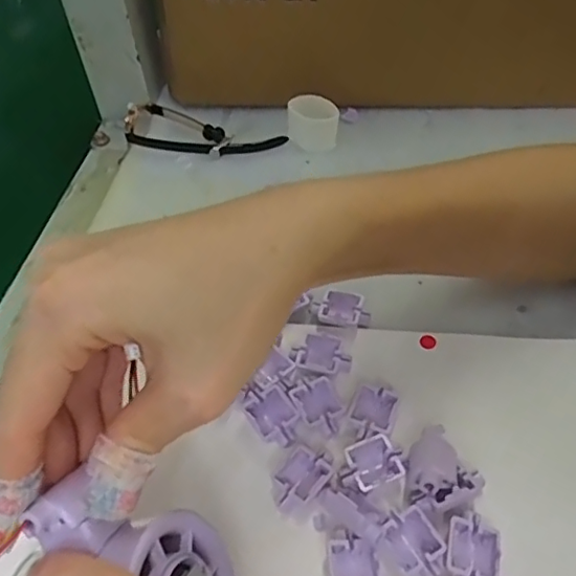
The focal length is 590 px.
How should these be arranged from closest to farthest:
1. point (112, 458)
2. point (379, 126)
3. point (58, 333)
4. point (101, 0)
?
point (58, 333), point (112, 458), point (101, 0), point (379, 126)

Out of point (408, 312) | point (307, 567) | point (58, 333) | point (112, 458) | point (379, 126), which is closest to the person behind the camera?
point (58, 333)

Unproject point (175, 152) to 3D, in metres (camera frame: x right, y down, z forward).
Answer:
(-0.074, -0.089, 0.390)

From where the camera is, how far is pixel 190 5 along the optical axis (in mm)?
363

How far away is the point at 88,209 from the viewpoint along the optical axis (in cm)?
37.1

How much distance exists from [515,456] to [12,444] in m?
0.199

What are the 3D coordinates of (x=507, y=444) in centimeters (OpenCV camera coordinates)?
(9.5, 6.8, 25.8)

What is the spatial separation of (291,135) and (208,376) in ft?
0.857

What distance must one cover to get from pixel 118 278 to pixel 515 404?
0.193 meters

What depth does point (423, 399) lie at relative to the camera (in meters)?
0.273

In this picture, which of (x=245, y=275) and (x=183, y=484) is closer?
(x=245, y=275)

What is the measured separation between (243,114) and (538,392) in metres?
0.266

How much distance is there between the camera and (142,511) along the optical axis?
0.774ft

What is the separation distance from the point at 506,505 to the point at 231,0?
0.309 meters

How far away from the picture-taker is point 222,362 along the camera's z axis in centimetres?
16.5

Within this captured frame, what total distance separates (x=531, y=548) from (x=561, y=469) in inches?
1.47

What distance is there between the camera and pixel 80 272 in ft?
0.516

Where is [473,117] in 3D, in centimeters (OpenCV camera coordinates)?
(12.8, -11.7, 40.9)

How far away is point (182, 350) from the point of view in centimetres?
16.3

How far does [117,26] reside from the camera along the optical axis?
1.220 ft

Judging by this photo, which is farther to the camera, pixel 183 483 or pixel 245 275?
pixel 183 483

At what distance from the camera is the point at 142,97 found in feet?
1.335

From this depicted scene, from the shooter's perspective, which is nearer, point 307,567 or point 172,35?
point 307,567
